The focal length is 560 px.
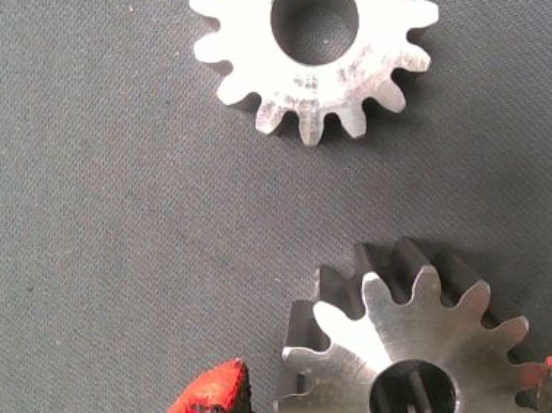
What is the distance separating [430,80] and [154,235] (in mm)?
72

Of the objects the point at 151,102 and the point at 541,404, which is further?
the point at 151,102

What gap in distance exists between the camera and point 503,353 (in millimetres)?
94

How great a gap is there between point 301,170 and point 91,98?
0.05 m

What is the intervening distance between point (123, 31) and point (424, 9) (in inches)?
2.64

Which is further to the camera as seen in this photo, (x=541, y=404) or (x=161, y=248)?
(x=161, y=248)

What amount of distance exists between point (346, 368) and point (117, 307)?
0.06 m

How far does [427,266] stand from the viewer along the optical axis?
0.314 feet

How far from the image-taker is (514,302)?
12.5cm

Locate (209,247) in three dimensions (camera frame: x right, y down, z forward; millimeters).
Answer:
(-15, 10, 134)

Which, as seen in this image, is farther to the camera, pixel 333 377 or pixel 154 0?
pixel 154 0

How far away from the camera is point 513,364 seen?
95mm

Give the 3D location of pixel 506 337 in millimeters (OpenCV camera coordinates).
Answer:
(40, 23, 93)

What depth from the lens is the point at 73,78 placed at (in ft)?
0.43

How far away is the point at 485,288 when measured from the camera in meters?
0.09

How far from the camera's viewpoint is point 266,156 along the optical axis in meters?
0.13

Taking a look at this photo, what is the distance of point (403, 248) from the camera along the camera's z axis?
115mm
